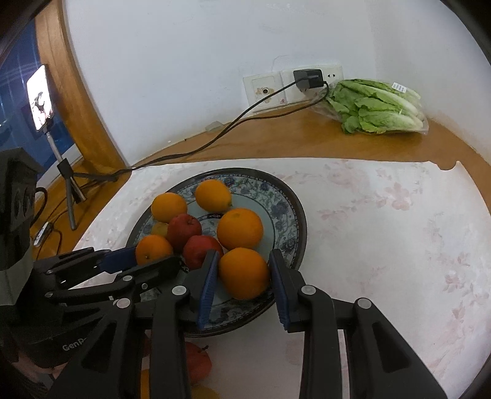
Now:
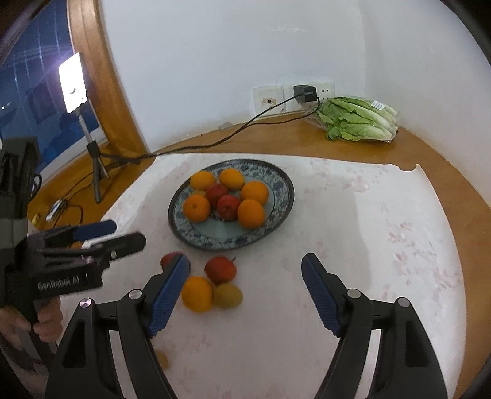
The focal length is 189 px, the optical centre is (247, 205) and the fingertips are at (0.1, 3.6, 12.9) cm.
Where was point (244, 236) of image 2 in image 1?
[228, 311]
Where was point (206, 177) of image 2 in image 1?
[171, 202]
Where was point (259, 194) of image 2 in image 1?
[247, 230]
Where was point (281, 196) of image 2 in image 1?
[285, 231]
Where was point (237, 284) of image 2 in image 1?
[212, 386]
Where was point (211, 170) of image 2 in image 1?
[184, 188]
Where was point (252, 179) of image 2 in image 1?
[239, 199]
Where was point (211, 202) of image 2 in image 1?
[175, 246]
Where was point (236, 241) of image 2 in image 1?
[216, 319]
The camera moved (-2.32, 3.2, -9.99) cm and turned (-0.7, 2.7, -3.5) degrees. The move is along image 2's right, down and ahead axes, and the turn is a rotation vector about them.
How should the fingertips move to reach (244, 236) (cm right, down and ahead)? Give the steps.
Same point in image 1: (228, 311)
Lens distortion: too large to triangulate
Estimated depth ≈ 21.7 cm
Right of the camera = (x - centre x) × depth / focal length = (244 - 247) × 21.7 / 189 = -0.3 cm
Down from the camera = (y - centre y) × depth / focal length = (236 - 205) × 21.7 / 189 = 3.6 cm
Offset = (right, down, depth) - fingertips = (-0.3, 3.6, 21.7) - (0.1, 3.6, 12.9) = (-0.4, 0.0, 8.8) cm
Between the fingers? no
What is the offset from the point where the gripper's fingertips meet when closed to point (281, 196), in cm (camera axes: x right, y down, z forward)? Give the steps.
Same point in image 1: (285, 231)
Lens distortion: small
Without the rotation = (285, 231) rotated by (0.7, -2.7, 3.5) degrees = (274, 230)
Disparity in y = 230 - 196 = 34 px
Pixels from centre = 230 - 205 = 25 px
Depth = (focal length × move down - pixels from centre × move ahead) / disparity = (189 × 3.2 - 25 × (-9.99)) / 34 = (604.8 - (-249.75)) / 34 = 854.55 / 34 = 25.1 cm
Right of the camera = (x - centre x) × depth / focal length = (281 - 247) × 25.1 / 189 = 4.5 cm
Down from the camera = (y - centre y) × depth / focal length = (196 - 205) × 25.1 / 189 = -1.2 cm
Offset = (right, down, depth) - fingertips = (4.5, -1.2, 25.1) - (0.1, 3.6, 12.9) = (4.4, -4.8, 12.2) cm
Between the fingers? no
